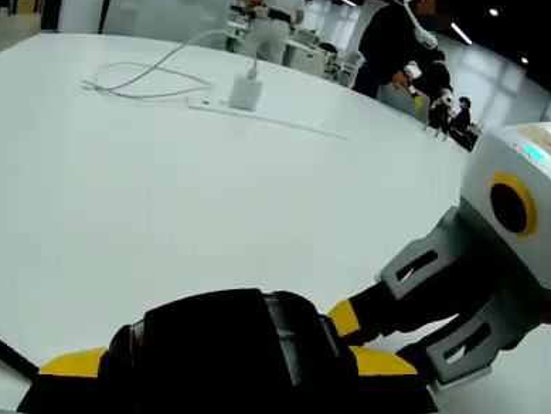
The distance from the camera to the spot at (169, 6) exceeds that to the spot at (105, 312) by 69.2 cm.
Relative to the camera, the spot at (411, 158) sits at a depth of 64.6 cm.
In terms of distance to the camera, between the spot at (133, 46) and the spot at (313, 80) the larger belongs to the spot at (313, 80).
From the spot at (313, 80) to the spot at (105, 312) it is 104.1 cm.
